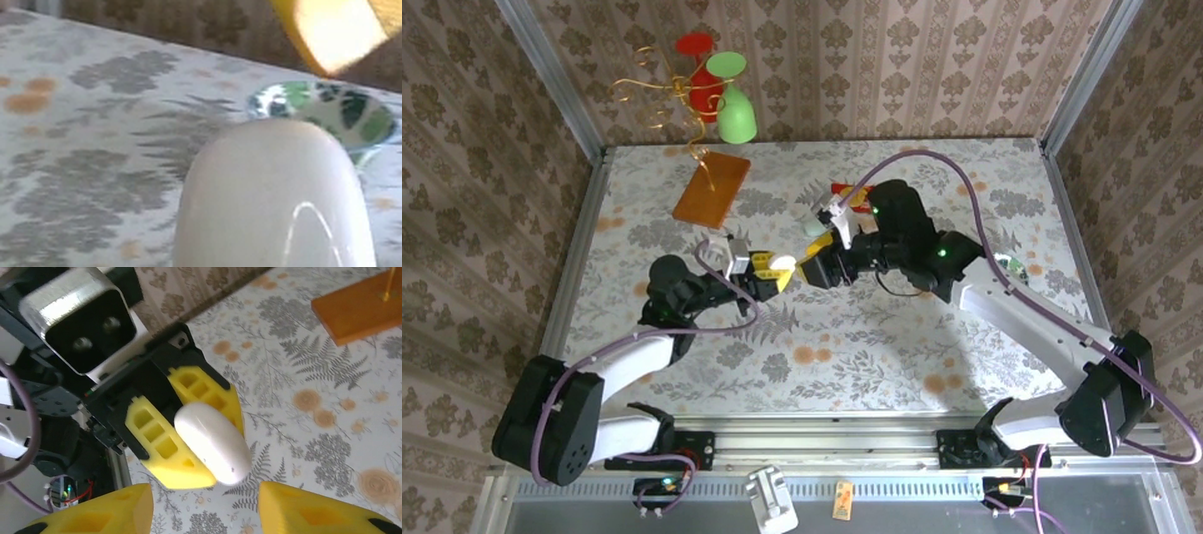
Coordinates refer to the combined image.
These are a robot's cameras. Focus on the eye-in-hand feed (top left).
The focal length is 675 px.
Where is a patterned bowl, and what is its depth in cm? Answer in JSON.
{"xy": [328, 109], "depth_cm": 59.9}
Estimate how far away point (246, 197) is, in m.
0.06
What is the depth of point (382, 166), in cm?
59.1
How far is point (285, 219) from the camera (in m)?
0.06
